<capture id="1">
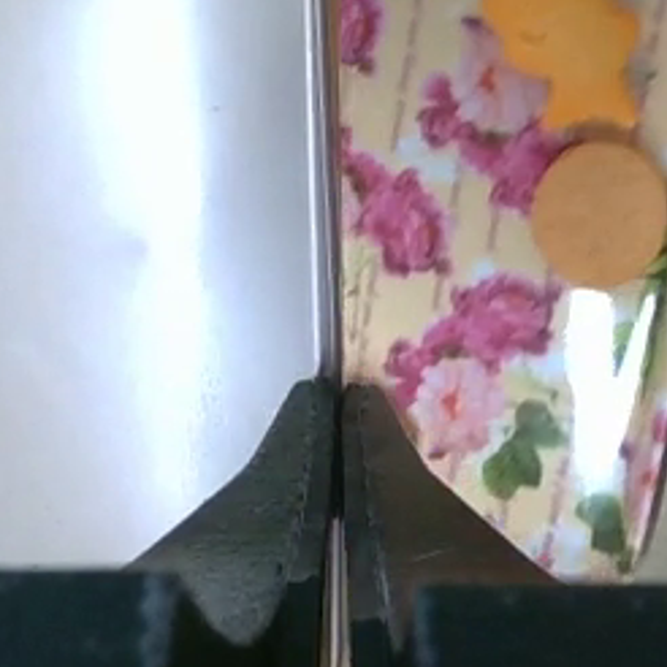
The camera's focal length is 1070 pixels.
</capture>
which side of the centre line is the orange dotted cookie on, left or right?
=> right
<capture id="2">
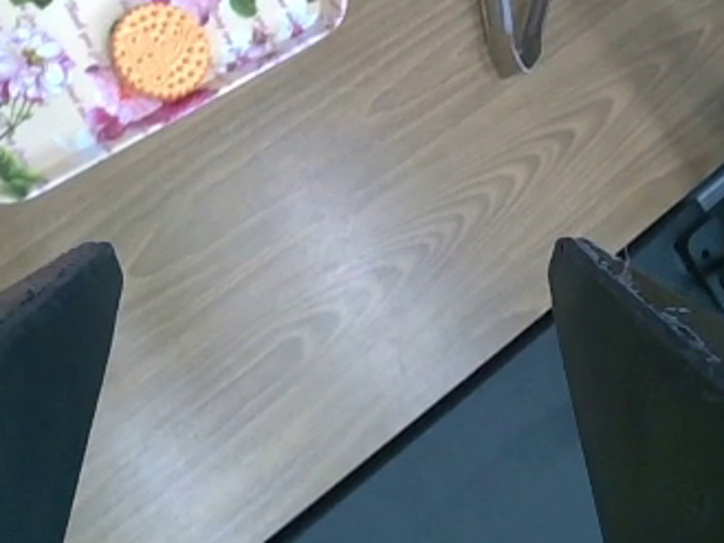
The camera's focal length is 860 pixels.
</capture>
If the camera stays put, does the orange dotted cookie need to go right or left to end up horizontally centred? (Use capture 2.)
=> right
